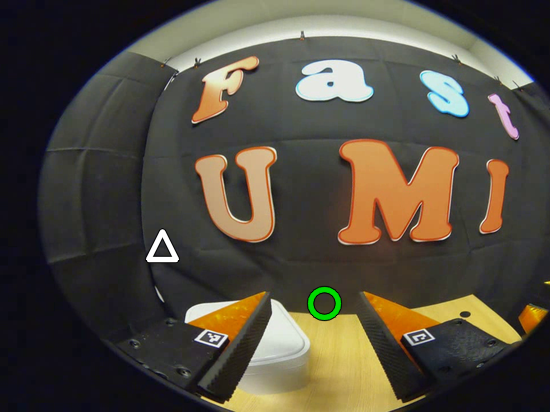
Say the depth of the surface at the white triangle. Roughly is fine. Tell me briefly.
Estimated at 25 in.
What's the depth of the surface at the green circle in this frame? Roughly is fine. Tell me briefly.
Around 22 in.
